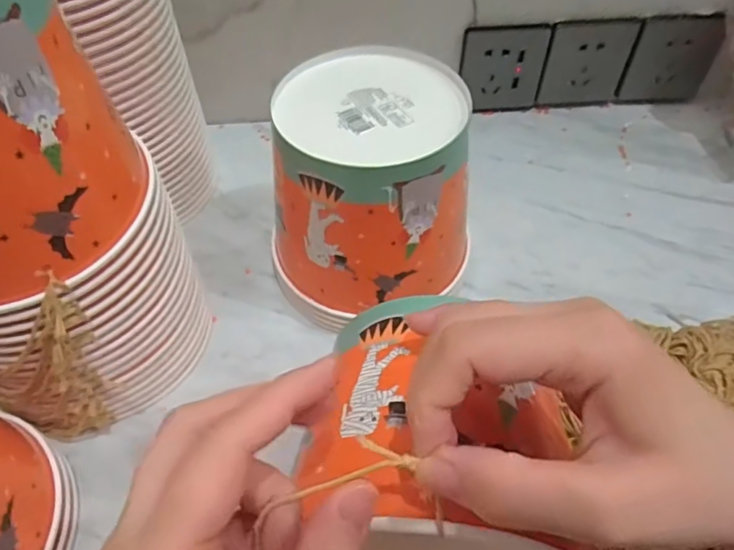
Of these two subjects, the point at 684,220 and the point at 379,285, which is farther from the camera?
the point at 684,220

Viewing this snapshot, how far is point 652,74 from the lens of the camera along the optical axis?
59.3 centimetres

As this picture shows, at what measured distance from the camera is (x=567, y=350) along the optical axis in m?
0.169

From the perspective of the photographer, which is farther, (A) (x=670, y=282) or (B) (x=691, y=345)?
(A) (x=670, y=282)

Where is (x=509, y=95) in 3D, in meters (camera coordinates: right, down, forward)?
(0.151, -0.191, 0.603)

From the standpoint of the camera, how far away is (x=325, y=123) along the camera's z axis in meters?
0.368

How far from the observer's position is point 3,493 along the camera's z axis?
0.964ft

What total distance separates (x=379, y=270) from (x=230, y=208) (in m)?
0.200

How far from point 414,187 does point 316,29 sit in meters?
0.267

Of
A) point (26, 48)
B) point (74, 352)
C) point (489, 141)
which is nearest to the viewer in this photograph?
point (26, 48)

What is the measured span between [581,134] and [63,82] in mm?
496

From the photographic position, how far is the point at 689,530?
16.3cm

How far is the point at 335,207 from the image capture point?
13.94 inches

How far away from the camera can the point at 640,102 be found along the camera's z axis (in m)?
0.630

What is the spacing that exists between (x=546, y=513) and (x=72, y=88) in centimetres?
26.9

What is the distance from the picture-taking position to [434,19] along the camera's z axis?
53.6 cm

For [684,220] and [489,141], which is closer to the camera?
[684,220]

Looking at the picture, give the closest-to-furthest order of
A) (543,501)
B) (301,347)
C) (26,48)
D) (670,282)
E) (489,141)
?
(543,501) → (26,48) → (301,347) → (670,282) → (489,141)

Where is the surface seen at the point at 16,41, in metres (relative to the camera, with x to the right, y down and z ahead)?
(-0.146, -0.097, 0.232)

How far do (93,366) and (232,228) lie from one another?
20.3 cm

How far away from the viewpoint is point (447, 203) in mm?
376

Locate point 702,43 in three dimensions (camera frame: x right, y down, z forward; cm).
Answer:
(33.3, -23.0, 56.7)

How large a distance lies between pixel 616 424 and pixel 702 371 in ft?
0.805
